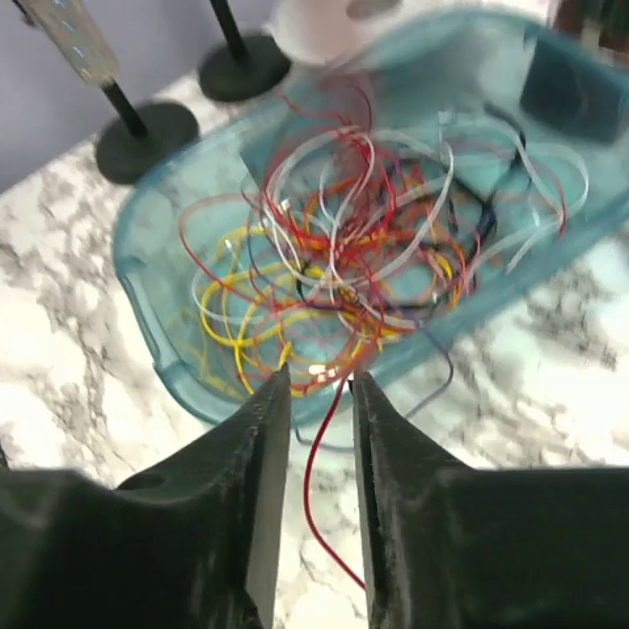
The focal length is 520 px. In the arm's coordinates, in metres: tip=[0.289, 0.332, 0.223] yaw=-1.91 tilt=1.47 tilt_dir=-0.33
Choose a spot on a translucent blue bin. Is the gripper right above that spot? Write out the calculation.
Translucent blue bin: at (461, 66)
Where the gripper would land: (391, 531)
Offset right in the picture ≈ 0.096 m
Offset up in the picture ≈ 0.377 m
Picture right, in the arm's axes = (cos(yaw), sin(yaw)) = (cos(-1.91), sin(-1.91)) = (-0.333, -0.943)
Picture up, in the arm's axes = (-sin(yaw), cos(yaw)) = (0.943, -0.333)
Move = offset right × picture right + offset up × picture up = 0.096 × (-0.333, -0.943) + 0.377 × (0.943, -0.333) = (0.324, -0.216) m
Goal = tip + move = (0.289, 0.332) + (0.324, -0.216) = (0.613, 0.116) m
Distance to move = √(0.324² + (-0.216)²) = 0.389 m
Lined up (within 0.02 m)? 0.389 ≥ 0.02, so no
